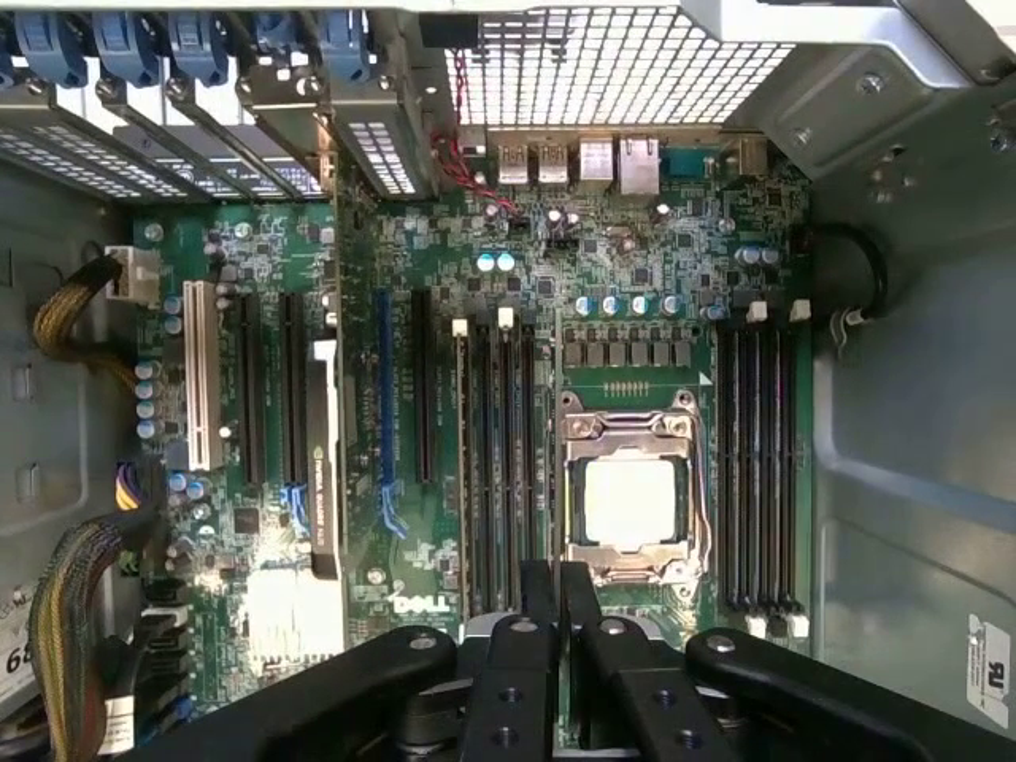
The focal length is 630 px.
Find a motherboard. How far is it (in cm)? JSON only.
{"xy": [400, 400], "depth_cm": 29.7}
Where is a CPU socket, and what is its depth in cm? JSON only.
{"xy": [637, 519], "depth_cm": 29.5}
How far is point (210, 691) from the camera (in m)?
0.299
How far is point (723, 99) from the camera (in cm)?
23.3
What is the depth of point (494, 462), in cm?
29.6
